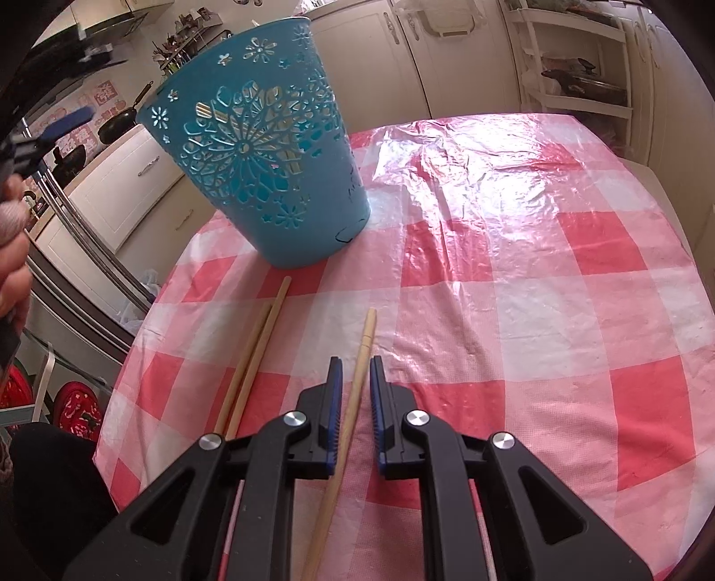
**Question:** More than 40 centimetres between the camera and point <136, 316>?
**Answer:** Yes.

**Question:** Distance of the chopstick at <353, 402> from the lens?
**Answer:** 12.1 centimetres.

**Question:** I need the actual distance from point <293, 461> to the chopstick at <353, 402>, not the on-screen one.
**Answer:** 6.0 centimetres.

